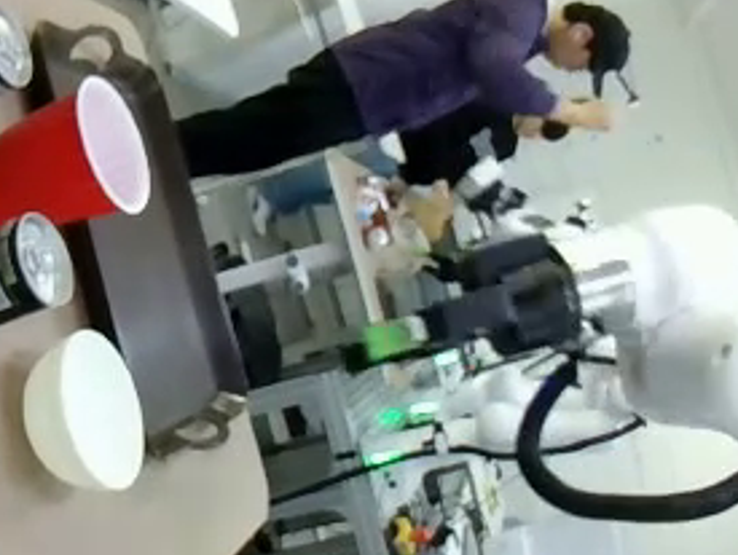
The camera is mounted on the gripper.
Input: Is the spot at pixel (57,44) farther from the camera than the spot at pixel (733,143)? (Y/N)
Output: N.
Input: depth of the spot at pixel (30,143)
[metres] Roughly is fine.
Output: ~0.7 metres.
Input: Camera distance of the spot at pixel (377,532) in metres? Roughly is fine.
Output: ~2.9 metres.
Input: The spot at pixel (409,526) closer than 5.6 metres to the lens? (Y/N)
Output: Y.
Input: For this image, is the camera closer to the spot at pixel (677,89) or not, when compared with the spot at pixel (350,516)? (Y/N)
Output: N.
